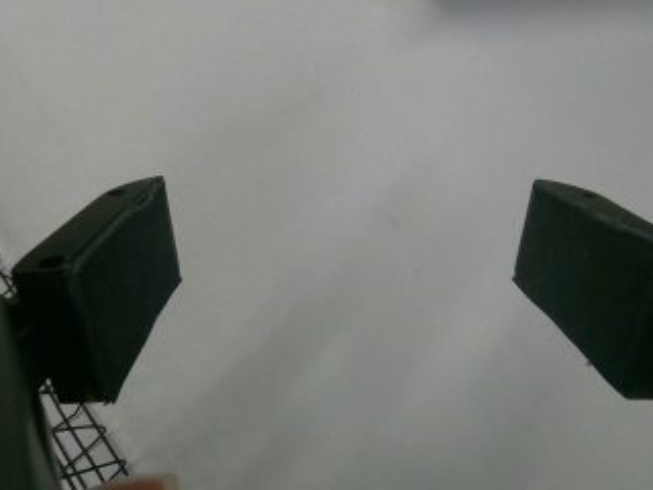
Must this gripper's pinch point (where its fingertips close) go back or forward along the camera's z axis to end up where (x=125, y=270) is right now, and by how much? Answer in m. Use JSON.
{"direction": "back", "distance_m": 0.028}

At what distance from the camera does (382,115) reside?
18.7 centimetres

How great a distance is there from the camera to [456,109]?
0.613ft

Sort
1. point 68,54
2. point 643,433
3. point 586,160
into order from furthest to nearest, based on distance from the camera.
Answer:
point 68,54
point 586,160
point 643,433

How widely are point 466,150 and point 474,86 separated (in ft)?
0.105

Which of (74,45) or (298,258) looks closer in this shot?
(298,258)

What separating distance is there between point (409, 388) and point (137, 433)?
9.3 centimetres

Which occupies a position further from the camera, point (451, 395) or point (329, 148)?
point (329, 148)

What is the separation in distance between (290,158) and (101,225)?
0.370ft

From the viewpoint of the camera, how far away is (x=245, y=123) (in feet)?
0.611

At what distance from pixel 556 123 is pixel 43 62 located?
8.93 inches

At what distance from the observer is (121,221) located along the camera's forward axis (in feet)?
0.257

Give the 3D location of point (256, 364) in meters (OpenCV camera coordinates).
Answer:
(-0.025, 0.042, 0.155)

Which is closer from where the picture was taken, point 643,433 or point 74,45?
point 643,433

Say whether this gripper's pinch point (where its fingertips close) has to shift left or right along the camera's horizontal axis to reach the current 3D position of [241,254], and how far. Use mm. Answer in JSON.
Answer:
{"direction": "left", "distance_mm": 36}

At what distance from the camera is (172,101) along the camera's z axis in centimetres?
19.1

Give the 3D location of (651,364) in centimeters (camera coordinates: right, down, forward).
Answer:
(5.4, 2.0, 7.4)

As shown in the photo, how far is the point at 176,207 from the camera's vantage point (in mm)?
174

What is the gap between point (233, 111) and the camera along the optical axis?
0.619ft

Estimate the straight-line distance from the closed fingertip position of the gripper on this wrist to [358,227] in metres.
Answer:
0.063

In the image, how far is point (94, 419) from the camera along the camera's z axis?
0.150 m

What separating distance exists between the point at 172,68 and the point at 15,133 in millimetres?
72

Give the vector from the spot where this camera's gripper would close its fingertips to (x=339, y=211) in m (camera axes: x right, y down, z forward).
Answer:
(0.001, -0.009, 0.065)

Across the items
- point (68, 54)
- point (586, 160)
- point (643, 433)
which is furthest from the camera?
point (68, 54)

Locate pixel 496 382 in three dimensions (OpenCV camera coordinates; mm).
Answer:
(58, 47, 150)

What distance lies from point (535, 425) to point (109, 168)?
185mm

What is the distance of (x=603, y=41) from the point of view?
0.197 m
